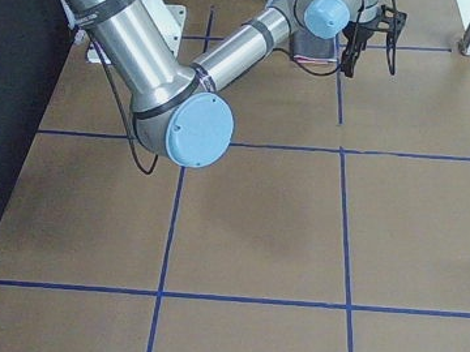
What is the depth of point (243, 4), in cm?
158.3
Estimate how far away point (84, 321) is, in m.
0.990
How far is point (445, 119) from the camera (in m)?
1.306
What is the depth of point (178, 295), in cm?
102.6
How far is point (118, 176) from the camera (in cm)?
119.3
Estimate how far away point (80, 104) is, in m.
1.325
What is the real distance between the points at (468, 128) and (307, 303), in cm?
65.6
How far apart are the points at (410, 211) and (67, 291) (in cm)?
79.2
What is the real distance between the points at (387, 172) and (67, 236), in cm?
77.8
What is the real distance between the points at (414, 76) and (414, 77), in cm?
0.4
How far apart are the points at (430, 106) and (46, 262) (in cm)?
105.4
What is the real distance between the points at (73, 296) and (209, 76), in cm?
54.8
